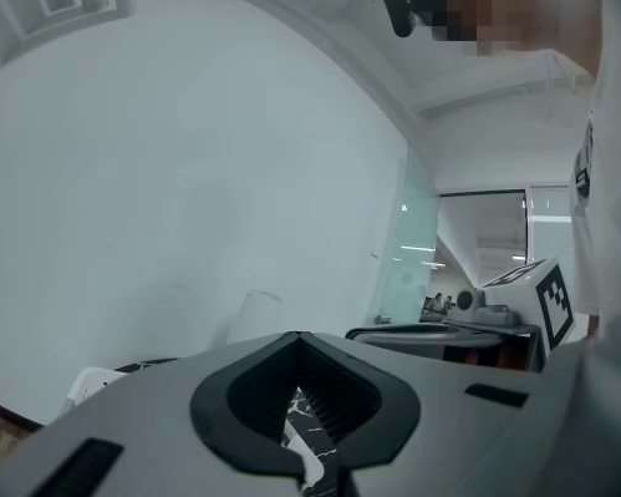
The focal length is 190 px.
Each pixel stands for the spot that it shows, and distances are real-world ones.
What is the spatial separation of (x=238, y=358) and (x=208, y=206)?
0.670m

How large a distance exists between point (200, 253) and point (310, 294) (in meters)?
0.544

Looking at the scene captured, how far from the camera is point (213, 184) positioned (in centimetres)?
61.7

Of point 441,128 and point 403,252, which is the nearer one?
point 403,252

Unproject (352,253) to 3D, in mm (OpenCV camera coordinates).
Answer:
(245, 30, 1079)

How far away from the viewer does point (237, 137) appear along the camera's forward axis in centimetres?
64.1

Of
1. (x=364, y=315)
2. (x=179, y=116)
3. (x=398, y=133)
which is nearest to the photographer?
(x=179, y=116)

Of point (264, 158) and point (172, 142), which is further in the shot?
point (264, 158)

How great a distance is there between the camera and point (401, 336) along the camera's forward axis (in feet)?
0.378

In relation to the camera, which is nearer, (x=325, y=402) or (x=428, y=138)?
(x=325, y=402)

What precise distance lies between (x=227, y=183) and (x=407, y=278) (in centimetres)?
141.8

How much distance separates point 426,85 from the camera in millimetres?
1511

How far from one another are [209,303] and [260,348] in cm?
68.0

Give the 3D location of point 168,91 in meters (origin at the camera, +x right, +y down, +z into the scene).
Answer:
(-0.518, -0.582, 0.451)

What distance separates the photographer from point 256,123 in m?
0.680

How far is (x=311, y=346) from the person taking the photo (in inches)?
3.72

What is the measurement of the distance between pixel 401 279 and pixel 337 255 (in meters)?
0.678

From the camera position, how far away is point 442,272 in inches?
158.70

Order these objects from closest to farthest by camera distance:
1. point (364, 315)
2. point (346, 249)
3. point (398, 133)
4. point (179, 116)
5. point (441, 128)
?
1. point (179, 116)
2. point (346, 249)
3. point (364, 315)
4. point (398, 133)
5. point (441, 128)

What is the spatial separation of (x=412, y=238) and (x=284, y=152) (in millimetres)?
1191

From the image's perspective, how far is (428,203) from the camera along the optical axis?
155.5cm

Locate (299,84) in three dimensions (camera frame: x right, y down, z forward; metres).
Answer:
(-0.044, -0.848, 0.772)

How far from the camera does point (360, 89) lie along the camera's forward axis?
3.420 ft
